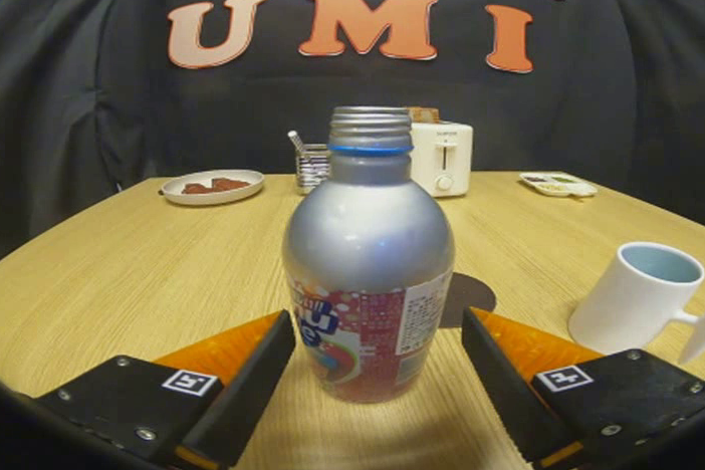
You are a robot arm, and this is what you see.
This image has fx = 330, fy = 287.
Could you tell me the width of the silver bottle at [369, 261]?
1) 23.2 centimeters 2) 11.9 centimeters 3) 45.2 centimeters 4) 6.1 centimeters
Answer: 4
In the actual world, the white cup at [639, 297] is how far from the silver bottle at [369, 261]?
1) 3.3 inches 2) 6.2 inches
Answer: 2
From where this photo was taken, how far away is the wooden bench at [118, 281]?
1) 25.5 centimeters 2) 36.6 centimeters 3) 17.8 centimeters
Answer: 1
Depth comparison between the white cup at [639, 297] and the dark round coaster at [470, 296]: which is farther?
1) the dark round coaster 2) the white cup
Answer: 1
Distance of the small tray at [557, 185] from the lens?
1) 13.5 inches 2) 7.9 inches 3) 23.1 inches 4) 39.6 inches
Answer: 3
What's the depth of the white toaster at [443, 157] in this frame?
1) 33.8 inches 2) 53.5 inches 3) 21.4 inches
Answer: 3
